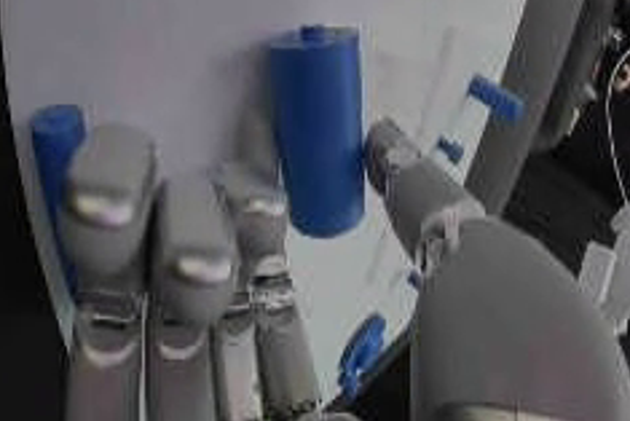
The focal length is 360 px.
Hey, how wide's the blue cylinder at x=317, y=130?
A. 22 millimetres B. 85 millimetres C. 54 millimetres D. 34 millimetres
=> D. 34 millimetres
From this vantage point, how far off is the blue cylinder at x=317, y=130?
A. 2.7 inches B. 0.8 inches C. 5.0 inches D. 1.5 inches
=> C. 5.0 inches
